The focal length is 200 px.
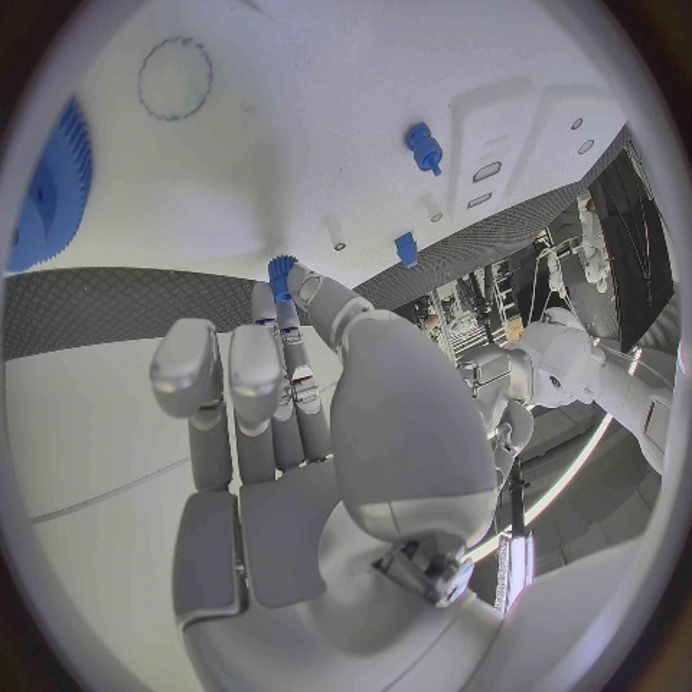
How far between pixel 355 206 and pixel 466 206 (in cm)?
10.9

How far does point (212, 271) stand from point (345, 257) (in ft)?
0.389

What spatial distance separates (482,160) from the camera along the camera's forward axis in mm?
83

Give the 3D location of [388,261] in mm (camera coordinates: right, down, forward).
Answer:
(61, -85, 227)

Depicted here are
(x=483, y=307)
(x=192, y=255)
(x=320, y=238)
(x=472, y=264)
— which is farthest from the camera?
(x=483, y=307)

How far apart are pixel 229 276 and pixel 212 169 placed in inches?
3.44

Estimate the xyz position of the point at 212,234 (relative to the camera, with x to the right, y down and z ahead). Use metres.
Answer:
(-0.071, -0.051, 0.088)

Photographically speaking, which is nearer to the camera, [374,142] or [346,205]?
[374,142]

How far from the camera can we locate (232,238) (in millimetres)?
100

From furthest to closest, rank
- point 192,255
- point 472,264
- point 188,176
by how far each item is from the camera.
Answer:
1. point 472,264
2. point 192,255
3. point 188,176

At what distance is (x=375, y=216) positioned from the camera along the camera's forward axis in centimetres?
13.5

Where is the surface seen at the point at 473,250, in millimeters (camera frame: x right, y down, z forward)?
(242, -140, 286)

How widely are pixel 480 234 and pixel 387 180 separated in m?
0.227

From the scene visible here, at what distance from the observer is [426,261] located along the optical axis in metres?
0.278

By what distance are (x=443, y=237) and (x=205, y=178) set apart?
0.781ft

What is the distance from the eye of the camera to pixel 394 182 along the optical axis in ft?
0.337

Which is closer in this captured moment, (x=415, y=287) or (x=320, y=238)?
(x=320, y=238)

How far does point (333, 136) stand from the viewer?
0.065m

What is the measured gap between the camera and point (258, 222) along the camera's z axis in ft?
0.321

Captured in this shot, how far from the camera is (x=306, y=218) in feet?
0.366

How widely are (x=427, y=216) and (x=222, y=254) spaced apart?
6.65 inches

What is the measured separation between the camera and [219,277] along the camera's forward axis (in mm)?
132

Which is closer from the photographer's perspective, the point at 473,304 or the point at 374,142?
the point at 374,142
